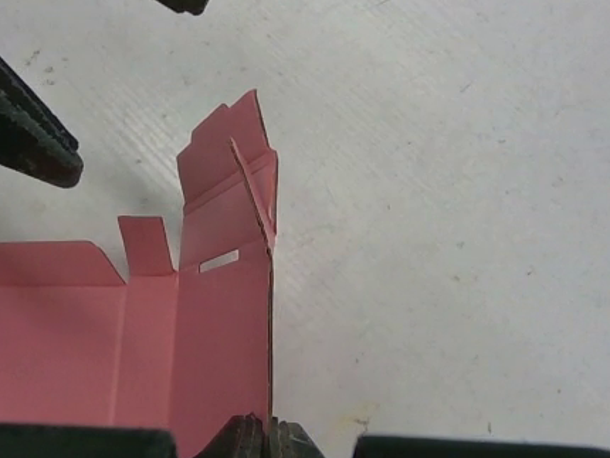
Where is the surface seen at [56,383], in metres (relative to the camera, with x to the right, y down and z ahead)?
(-0.099, 0.061, 0.218)

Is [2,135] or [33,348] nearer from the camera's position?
[2,135]

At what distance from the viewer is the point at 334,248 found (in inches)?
10.50

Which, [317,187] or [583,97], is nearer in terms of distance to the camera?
[317,187]

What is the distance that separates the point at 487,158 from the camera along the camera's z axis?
28.1 cm

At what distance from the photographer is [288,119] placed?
265mm

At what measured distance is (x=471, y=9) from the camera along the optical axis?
28.4 centimetres

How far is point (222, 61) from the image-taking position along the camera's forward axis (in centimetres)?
26.1

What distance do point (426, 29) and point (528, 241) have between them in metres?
0.12

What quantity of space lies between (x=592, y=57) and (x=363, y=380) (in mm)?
202

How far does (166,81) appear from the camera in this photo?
256 mm

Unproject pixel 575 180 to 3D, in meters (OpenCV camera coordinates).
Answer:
(0.135, -0.025, 0.289)

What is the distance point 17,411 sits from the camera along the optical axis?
213 mm

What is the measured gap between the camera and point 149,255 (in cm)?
22.5

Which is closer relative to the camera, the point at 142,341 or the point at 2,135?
the point at 2,135

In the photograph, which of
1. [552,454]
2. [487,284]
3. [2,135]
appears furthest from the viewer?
[487,284]

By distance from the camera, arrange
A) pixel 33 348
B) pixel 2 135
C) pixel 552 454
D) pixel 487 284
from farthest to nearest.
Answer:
pixel 487 284, pixel 33 348, pixel 2 135, pixel 552 454

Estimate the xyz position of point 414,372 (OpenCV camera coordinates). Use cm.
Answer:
(5.1, 6.7, 27.1)

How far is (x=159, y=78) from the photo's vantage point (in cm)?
25.6

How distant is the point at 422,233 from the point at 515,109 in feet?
0.26

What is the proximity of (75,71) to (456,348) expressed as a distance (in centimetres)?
22.2

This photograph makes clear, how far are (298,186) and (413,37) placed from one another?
0.313 feet

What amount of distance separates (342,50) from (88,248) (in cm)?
15.1
